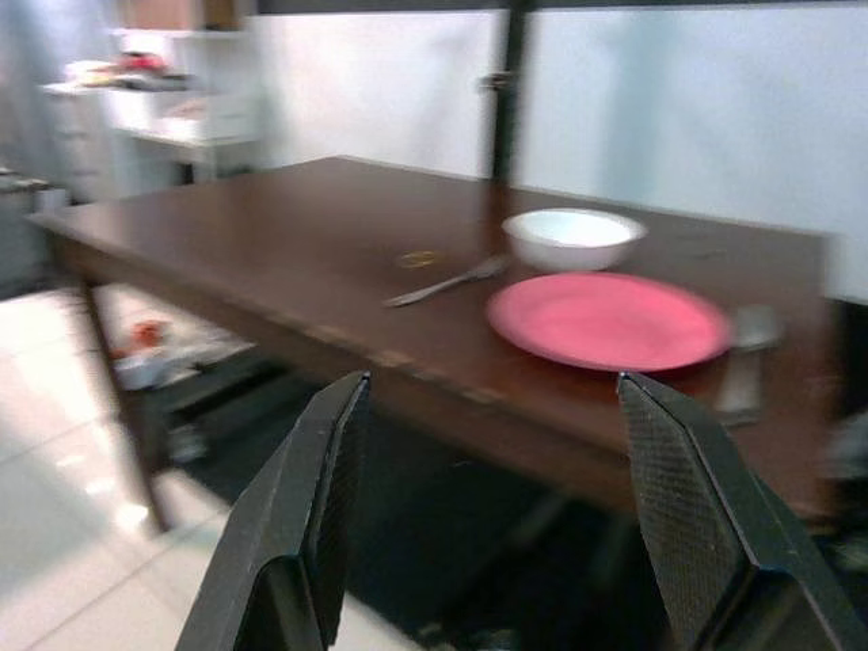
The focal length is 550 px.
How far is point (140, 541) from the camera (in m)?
1.200
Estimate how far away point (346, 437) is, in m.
0.087
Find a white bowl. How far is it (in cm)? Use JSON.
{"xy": [559, 229], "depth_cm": 70.5}
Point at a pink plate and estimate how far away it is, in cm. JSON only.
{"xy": [606, 322], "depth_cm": 52.6}
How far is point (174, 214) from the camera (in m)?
0.813
